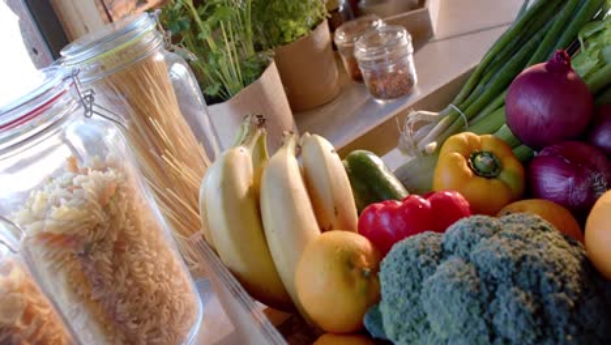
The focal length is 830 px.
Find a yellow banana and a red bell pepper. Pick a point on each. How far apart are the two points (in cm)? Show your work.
Yellow banana: at (243, 221), depth ≈ 74.2 cm
Red bell pepper: at (410, 217), depth ≈ 70.2 cm
Difference across the image ≈ 14.4 cm
Depth difference = 74.2 - 70.2 = 4.0 cm
Straight-line distance = √(difference across the image² + depth difference²) = √(14.4² + 4.0²) = 14.9 cm
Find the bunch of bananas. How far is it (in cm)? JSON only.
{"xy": [273, 208], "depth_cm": 72.3}
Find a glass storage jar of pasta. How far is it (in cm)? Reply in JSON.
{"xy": [153, 115], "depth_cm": 89.0}
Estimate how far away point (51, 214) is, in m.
0.718
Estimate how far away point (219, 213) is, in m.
0.746
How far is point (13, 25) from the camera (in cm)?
115.6
